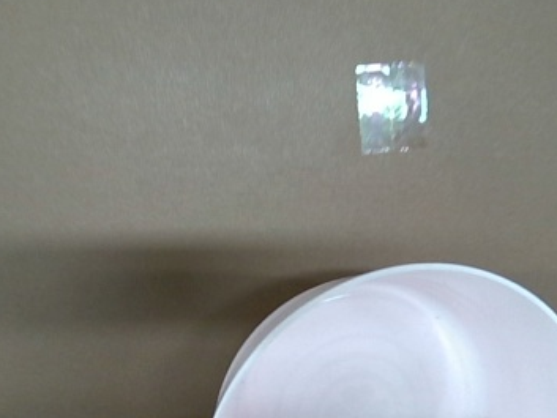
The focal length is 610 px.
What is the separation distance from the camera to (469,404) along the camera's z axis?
20.4cm

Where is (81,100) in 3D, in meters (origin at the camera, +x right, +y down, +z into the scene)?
(-0.068, -0.037, 0.210)

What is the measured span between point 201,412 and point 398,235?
0.10 metres

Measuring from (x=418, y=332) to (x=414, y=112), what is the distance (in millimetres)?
76

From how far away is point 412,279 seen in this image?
0.612ft

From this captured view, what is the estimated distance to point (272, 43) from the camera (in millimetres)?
216

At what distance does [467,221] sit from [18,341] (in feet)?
0.55

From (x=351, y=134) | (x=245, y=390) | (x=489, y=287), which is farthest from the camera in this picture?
(x=351, y=134)

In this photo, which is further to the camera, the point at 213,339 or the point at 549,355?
the point at 213,339

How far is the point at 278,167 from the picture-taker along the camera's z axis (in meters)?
0.22

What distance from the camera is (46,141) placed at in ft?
0.69

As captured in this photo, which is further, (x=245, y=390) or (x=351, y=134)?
(x=351, y=134)

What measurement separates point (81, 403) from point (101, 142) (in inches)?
3.67

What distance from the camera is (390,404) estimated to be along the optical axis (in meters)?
0.21

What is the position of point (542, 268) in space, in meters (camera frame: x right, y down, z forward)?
(0.096, 0.022, 0.227)

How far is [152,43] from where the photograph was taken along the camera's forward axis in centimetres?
21.2

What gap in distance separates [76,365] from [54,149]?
0.08 meters

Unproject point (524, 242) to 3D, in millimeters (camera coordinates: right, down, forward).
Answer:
(89, 12, 226)

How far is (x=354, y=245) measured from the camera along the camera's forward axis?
0.22m

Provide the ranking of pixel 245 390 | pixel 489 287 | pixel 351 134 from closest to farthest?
pixel 489 287, pixel 245 390, pixel 351 134

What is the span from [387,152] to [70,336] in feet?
0.43

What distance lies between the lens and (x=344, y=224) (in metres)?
0.22

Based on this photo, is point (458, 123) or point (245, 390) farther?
point (458, 123)
